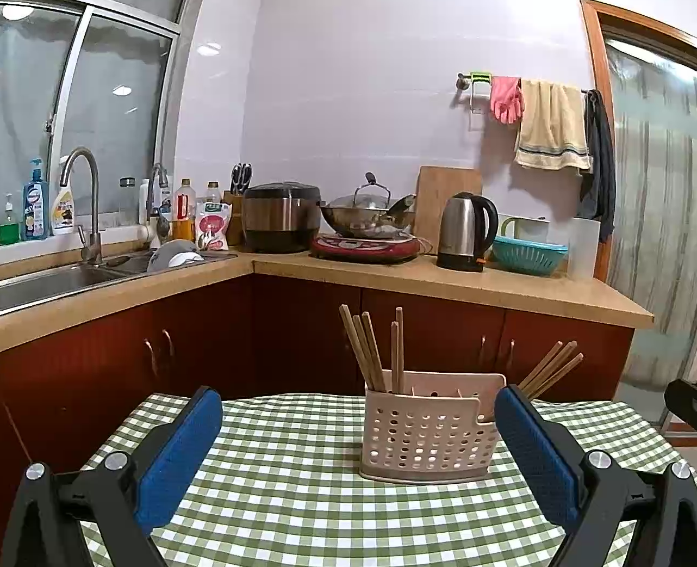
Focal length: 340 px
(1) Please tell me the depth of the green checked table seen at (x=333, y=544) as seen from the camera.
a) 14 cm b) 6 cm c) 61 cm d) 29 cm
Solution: d) 29 cm
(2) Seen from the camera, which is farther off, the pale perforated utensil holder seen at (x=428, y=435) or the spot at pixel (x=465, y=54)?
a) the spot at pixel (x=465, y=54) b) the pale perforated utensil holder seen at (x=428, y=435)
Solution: a) the spot at pixel (x=465, y=54)
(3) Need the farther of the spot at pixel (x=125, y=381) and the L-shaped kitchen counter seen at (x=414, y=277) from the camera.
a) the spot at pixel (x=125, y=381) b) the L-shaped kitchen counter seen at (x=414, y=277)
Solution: b) the L-shaped kitchen counter seen at (x=414, y=277)
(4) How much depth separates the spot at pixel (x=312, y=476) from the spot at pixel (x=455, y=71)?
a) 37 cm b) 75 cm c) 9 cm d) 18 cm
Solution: b) 75 cm
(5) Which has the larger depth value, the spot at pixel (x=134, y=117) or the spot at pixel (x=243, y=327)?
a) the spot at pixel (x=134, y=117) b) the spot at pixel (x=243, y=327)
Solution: a) the spot at pixel (x=134, y=117)
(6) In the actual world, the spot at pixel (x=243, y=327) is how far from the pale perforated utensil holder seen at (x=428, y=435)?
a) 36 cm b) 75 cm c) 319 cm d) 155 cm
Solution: b) 75 cm
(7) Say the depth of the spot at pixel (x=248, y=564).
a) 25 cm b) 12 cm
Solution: a) 25 cm
